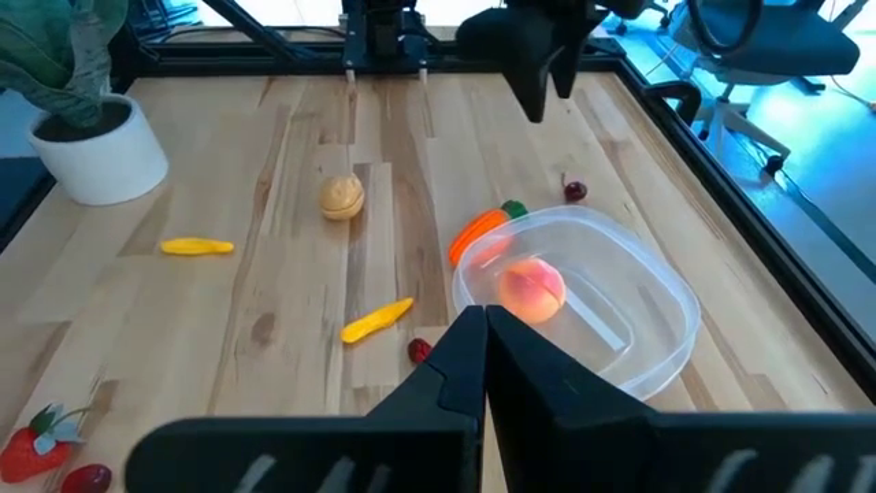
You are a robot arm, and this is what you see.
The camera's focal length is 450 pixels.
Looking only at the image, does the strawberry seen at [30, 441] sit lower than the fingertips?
Yes.
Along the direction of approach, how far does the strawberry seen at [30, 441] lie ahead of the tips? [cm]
12 centimetres.
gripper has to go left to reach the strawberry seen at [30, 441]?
Yes.
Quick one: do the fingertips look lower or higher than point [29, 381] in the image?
Higher.
